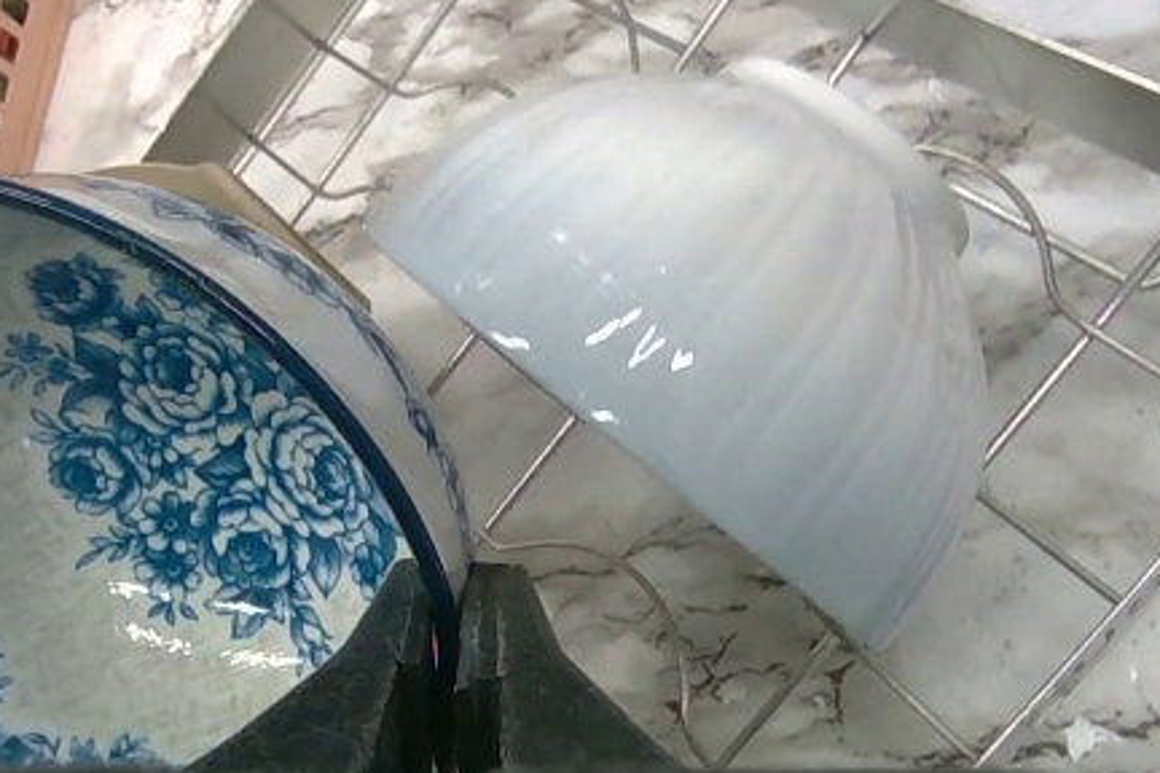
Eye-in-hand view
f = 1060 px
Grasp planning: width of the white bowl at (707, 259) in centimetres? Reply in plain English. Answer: It measures about 9.0cm.
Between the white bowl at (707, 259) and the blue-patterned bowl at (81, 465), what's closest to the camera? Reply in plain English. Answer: That's the white bowl.
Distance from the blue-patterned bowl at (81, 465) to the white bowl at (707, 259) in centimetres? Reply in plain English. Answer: My estimate is 11.1cm.
